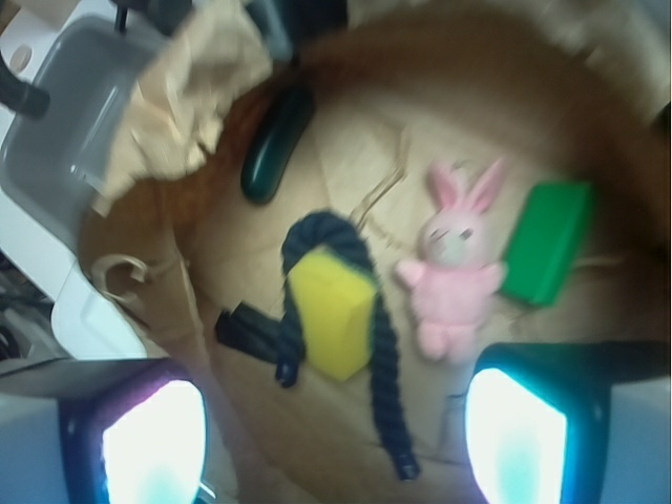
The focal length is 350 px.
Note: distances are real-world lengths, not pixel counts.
Operator: distance point (429, 75) and point (242, 209)
Robot: 5 inches
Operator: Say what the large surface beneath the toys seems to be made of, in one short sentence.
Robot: It seems to be made of brown paper.
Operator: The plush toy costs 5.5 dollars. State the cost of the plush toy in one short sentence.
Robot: The plush toy costs 5.5 dollars.
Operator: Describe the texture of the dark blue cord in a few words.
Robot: Twisted, with spiralling strands
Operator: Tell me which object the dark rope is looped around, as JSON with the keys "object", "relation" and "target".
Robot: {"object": "dark rope", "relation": "looped around", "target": "yellow block"}
